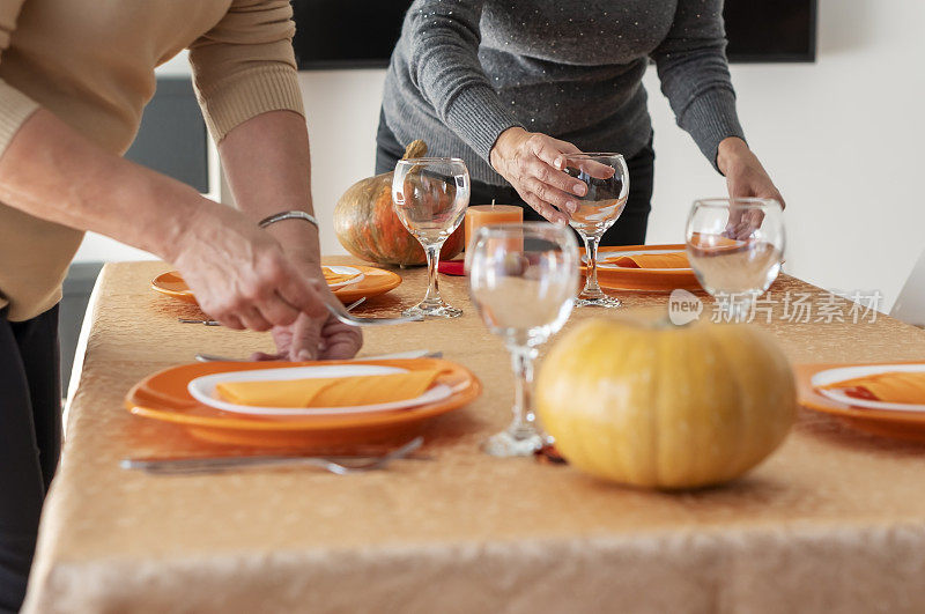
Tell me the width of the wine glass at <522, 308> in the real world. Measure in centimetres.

About 6.6 cm.

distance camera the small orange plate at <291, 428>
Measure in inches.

About 44.9 in.

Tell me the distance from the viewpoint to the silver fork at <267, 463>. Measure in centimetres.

About 111.2 cm.

